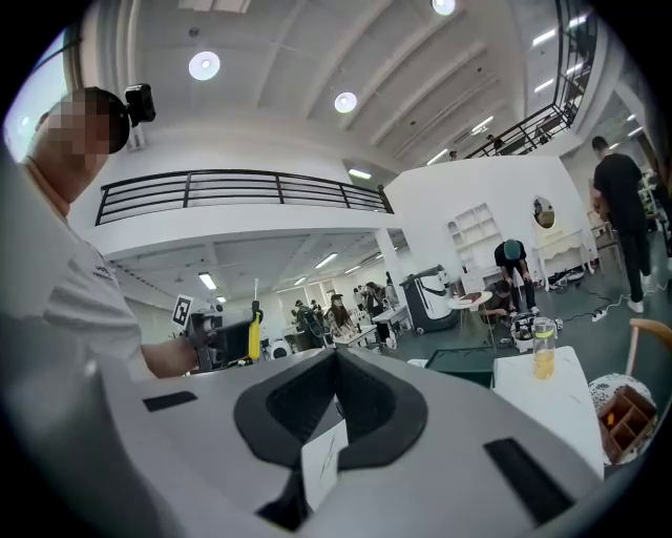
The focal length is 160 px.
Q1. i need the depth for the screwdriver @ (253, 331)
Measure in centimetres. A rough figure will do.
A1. about 25 cm

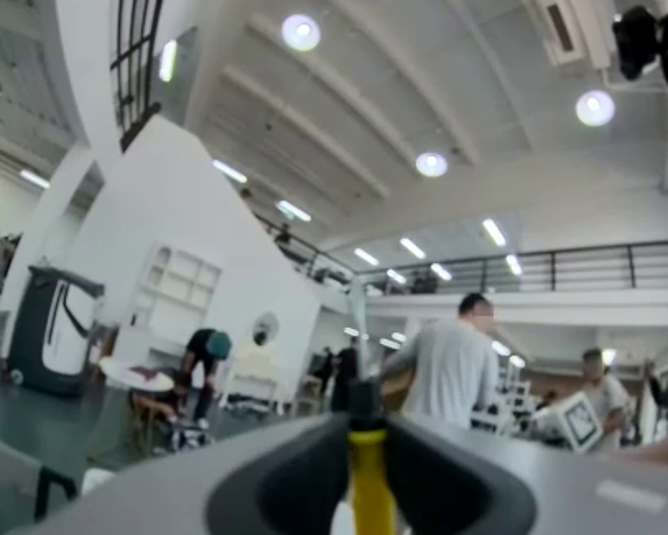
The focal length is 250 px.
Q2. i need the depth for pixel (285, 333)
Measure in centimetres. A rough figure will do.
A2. about 405 cm

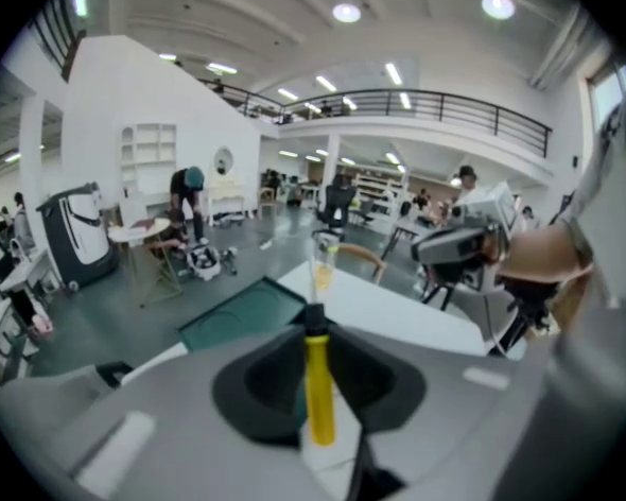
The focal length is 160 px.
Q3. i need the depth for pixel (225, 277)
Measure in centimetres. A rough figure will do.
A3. about 156 cm

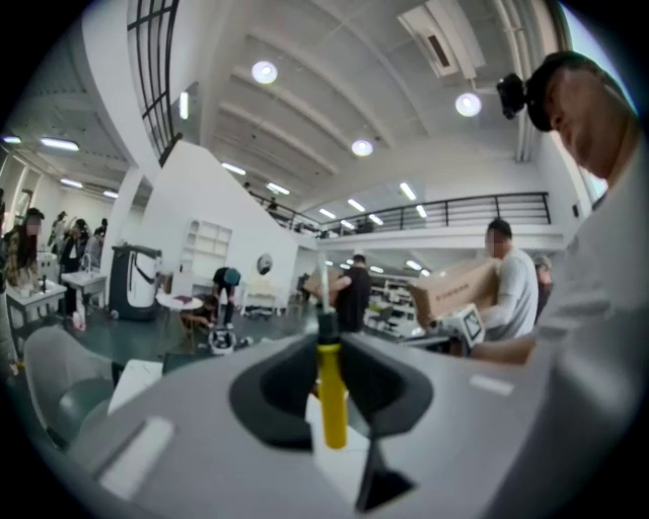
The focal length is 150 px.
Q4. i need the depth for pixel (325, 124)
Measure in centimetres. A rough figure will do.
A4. about 398 cm

